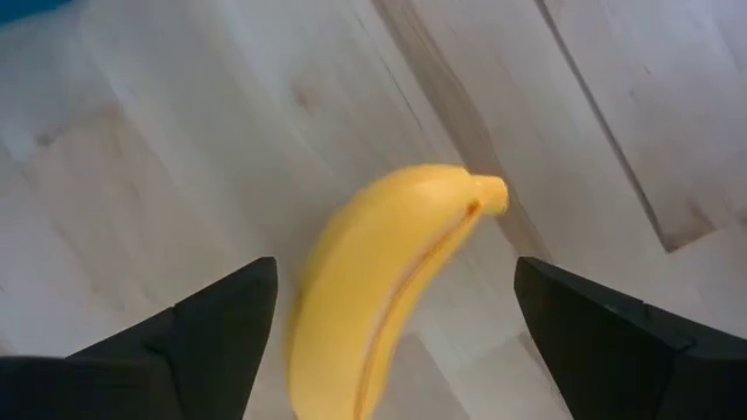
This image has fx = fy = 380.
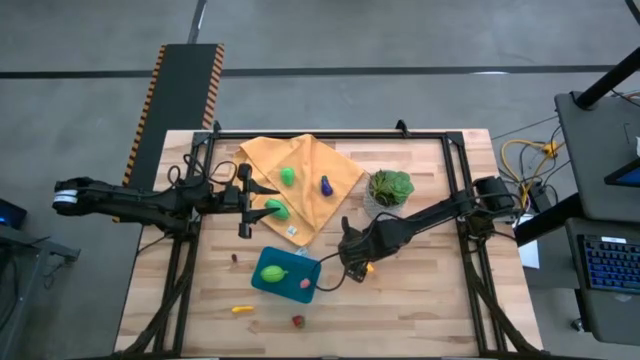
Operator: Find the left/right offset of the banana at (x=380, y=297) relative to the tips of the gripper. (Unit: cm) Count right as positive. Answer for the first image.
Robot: -0.8
